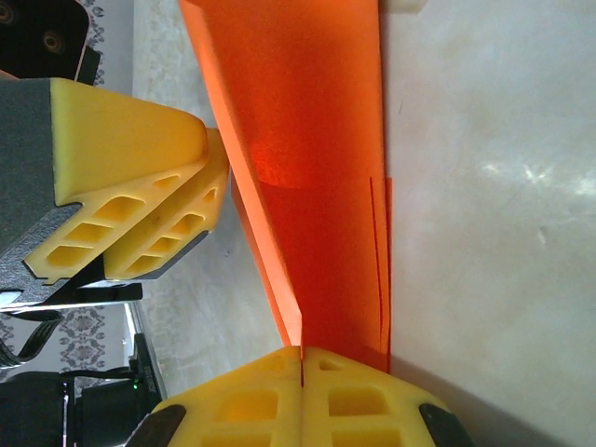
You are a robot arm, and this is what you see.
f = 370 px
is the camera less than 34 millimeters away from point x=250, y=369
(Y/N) N
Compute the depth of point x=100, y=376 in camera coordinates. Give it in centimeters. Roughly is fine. Approximately 38 centimeters
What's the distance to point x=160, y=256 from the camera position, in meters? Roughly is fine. Approximately 0.14 meters
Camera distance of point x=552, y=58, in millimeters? Approximately 54 millimeters
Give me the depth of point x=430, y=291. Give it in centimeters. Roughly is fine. Approximately 7 centimeters
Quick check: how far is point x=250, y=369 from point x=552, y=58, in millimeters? Approximately 77 millimeters
